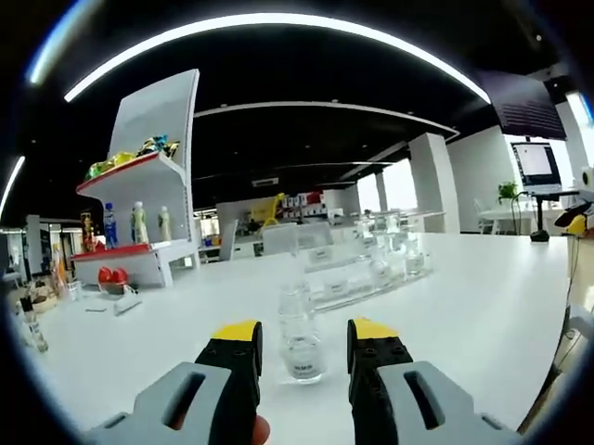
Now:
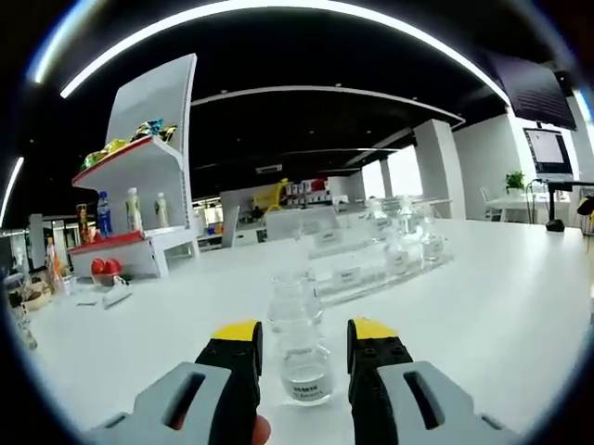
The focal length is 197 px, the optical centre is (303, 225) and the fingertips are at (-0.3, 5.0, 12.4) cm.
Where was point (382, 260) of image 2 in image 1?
[367, 274]
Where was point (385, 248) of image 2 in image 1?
[370, 264]
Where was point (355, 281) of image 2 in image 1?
[343, 292]
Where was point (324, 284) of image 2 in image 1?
[317, 294]
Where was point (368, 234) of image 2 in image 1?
[356, 251]
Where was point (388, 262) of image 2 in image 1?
[373, 276]
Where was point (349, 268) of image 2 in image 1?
[338, 281]
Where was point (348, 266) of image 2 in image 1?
[338, 279]
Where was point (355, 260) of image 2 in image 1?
[345, 273]
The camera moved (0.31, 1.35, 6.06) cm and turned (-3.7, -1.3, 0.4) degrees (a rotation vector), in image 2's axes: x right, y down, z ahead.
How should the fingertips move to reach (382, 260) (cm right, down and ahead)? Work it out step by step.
Same point in image 1: (367, 274)
Lens distortion: too large to triangulate
Depth ~ 31.9 cm
Right of the camera ~ 13.9 cm
Down from the camera ~ 6.0 cm
Offset = (right, down, depth) - fingertips = (13.9, 6.0, 31.9) - (-0.3, 5.0, 12.4) = (14.2, 1.0, 19.5) cm
Between the fingers? no
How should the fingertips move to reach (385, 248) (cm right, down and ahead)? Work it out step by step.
Same point in image 1: (370, 264)
Lens distortion: too large to triangulate
Depth ~ 33.1 cm
Right of the camera ~ 14.9 cm
Down from the camera ~ 4.2 cm
Offset = (right, down, depth) - fingertips = (14.9, 4.2, 33.1) - (-0.3, 5.0, 12.4) = (15.2, -0.8, 20.7) cm
Between the fingers? no
